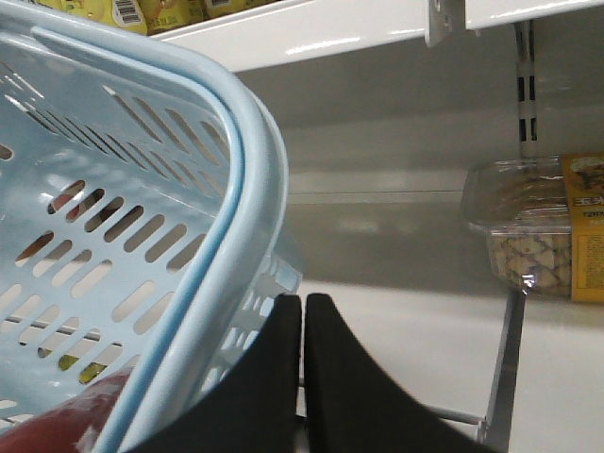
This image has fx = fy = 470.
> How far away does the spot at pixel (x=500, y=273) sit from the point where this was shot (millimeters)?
About 443 mm from the camera.
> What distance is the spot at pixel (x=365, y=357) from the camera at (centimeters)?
8.7 cm from the camera.
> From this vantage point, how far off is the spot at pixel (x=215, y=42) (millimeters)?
Around 281 mm.
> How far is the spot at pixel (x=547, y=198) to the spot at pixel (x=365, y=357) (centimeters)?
The distance is about 39.2 cm.
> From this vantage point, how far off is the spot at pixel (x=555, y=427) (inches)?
12.7 in or so.
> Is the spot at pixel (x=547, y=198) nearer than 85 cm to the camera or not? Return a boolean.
true
